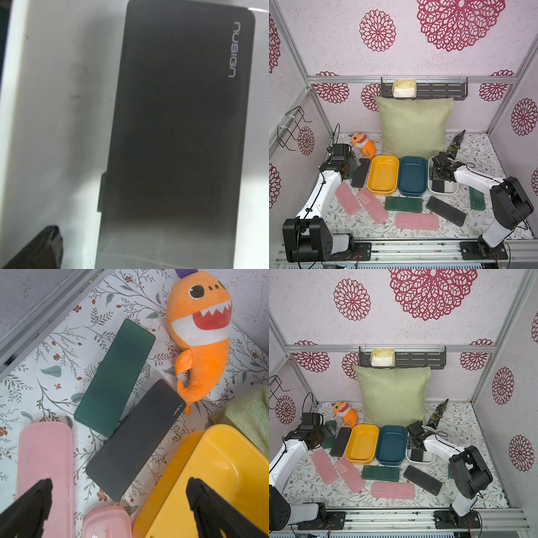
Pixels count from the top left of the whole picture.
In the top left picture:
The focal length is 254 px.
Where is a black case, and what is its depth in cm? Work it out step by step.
Position in the image: (180, 120)
Edges: (107, 161), (241, 173)
Size in the image = sqrt((241 - 107)^2 + (173 - 161)^2) = 135 px
Actual size: about 6.8 cm
Distance from the camera = focal length * actual size / size in the image = 254 * 6.8 / 135 = 12.8 cm
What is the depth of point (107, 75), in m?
0.150
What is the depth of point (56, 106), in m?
0.117
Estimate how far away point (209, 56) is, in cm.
13.1
